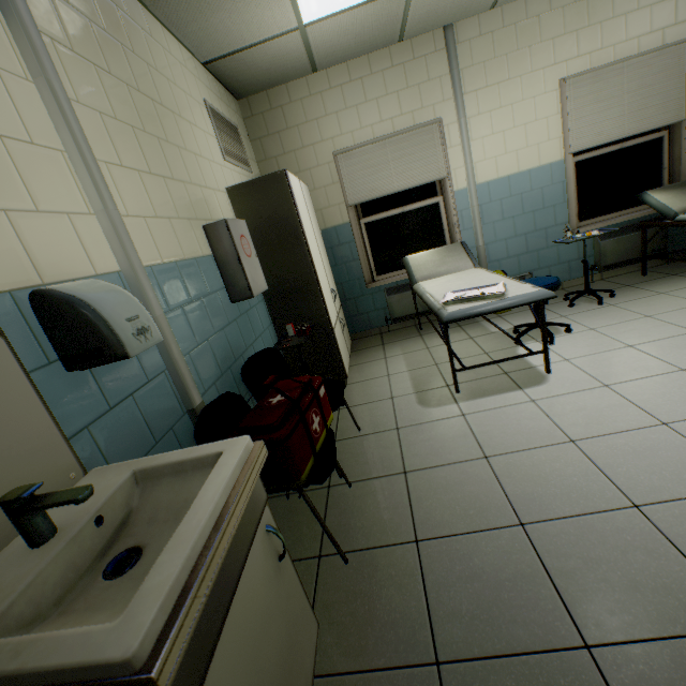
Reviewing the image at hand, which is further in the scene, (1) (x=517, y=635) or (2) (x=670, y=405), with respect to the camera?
(2) (x=670, y=405)

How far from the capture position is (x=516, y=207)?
4.37m

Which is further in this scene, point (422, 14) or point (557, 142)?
point (557, 142)

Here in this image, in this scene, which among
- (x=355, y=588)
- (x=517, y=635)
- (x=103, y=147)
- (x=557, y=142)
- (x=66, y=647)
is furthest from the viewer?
(x=557, y=142)

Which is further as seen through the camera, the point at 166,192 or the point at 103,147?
the point at 166,192

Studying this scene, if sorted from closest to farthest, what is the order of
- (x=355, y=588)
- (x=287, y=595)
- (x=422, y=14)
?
(x=287, y=595) → (x=355, y=588) → (x=422, y=14)

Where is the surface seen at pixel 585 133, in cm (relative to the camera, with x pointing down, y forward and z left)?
(-247, 404, -286)

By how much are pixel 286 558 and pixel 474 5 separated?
510 cm

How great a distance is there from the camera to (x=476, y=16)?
3.79 m

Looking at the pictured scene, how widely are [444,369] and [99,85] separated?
3165 millimetres

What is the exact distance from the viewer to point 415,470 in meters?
2.16

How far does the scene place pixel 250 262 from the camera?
2.69 metres

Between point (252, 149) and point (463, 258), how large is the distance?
296cm

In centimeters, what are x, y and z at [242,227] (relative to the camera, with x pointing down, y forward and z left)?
(-91, 271, 79)

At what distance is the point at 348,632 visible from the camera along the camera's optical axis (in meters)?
1.38

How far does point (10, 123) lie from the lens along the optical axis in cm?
121

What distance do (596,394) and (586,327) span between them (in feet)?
4.28

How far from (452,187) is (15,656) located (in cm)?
489

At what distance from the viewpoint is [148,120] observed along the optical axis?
2.10m

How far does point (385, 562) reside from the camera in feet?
5.35

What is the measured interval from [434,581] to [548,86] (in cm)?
509

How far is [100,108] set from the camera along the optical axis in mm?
1691

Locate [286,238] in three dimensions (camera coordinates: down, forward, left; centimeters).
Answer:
(-95, 312, 51)
